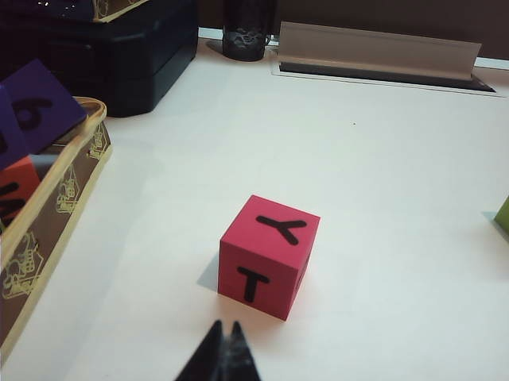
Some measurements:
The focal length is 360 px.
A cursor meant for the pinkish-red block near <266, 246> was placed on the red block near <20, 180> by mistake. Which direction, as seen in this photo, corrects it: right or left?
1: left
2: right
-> 2
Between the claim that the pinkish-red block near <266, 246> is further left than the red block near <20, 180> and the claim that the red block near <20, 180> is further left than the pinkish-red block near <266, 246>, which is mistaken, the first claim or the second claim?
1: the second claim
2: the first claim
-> 2
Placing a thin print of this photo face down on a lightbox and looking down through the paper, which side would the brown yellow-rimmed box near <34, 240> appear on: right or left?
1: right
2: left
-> 1
